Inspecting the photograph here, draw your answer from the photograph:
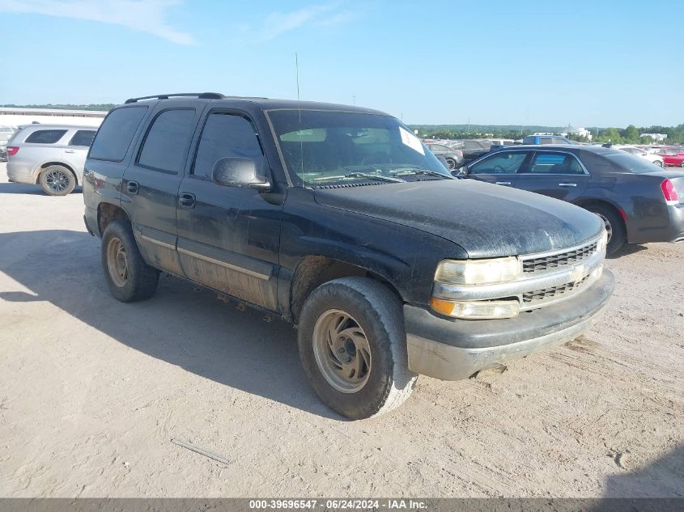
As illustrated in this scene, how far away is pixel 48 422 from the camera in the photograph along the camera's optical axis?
3412mm

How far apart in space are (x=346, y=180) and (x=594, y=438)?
227 cm

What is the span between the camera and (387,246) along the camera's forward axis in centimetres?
315

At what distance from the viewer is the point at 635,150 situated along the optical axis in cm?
2716

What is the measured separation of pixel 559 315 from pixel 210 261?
2.58 metres

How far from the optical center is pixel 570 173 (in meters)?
8.28

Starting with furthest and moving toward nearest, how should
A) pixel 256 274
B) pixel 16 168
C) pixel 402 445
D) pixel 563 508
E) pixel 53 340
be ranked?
1. pixel 16 168
2. pixel 53 340
3. pixel 256 274
4. pixel 402 445
5. pixel 563 508

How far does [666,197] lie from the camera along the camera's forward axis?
24.1ft

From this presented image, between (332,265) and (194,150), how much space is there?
1.74 metres

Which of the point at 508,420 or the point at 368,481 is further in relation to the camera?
the point at 508,420

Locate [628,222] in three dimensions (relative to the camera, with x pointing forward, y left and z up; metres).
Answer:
(7.56, -3.89, 0.45)

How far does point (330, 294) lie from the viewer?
11.1 ft

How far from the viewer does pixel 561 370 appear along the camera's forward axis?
413cm

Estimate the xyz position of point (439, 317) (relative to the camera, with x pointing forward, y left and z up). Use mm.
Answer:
(3002, -524, -332)

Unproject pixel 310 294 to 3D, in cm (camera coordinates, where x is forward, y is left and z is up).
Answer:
(366, 21, -25)

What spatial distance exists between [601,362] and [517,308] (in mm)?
1613

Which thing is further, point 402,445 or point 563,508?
point 402,445

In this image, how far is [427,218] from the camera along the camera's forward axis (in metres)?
3.22

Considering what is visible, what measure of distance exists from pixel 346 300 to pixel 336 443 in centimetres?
82

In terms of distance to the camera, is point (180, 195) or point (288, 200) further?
point (180, 195)

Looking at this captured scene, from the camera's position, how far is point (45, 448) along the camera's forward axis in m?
3.14

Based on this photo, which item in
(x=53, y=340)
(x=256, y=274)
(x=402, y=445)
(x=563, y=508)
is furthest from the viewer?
(x=53, y=340)

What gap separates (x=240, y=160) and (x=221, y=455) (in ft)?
6.13
